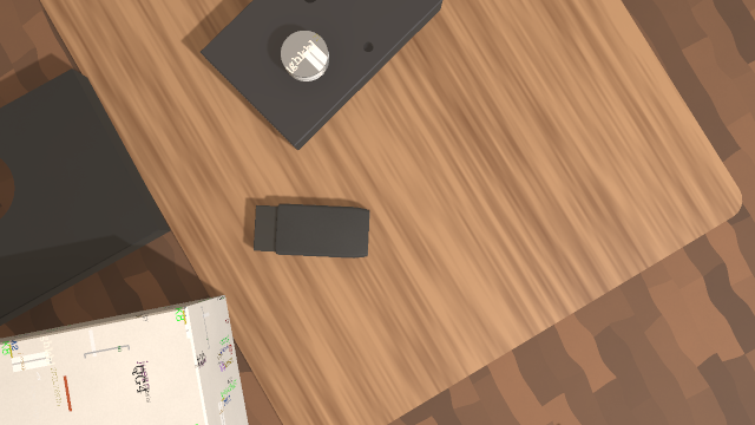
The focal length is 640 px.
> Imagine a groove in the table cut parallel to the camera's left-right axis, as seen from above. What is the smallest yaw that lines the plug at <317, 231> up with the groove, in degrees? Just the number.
3
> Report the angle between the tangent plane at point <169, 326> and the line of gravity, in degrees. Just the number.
90
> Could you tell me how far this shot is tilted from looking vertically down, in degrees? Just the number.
3
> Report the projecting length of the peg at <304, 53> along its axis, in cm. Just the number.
0.8
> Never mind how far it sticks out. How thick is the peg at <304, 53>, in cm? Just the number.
2.1
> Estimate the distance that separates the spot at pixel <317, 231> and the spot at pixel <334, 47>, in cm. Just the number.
8.4
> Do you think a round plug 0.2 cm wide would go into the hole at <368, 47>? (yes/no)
Yes
